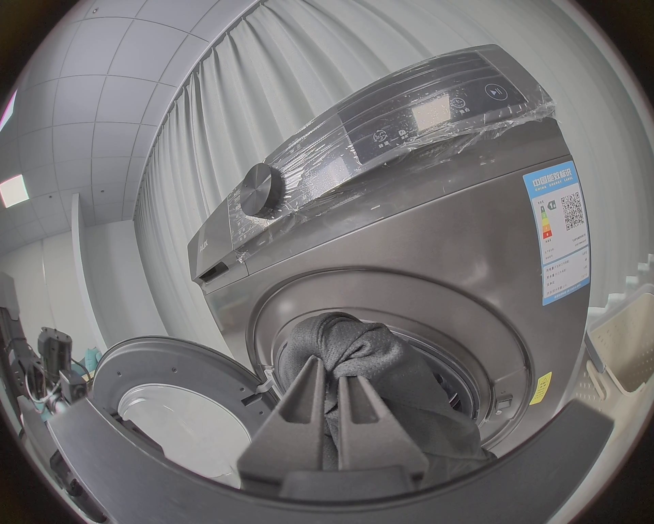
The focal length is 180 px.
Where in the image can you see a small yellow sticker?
(541,387)

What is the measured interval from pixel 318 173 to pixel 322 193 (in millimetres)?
20

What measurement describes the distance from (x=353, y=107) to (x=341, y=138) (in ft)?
0.114

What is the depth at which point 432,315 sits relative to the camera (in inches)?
5.78

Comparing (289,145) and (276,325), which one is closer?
(289,145)

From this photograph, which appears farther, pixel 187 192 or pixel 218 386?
pixel 187 192

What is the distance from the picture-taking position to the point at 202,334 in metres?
1.492

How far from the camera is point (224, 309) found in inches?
12.06

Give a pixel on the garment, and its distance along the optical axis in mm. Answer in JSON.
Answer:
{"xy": [382, 354], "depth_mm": 68}

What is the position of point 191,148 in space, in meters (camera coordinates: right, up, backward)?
(-1.102, 0.914, -1.058)

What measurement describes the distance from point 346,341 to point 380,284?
9.9cm

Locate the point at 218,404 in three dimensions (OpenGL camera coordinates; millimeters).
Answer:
(-205, -269, -241)

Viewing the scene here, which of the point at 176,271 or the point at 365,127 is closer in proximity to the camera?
the point at 365,127

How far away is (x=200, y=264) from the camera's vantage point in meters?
0.293

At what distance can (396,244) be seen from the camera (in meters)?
0.140

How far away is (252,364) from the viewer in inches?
12.52

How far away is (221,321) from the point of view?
1.081ft

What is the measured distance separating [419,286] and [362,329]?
9.4 centimetres

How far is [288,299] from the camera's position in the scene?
0.741ft
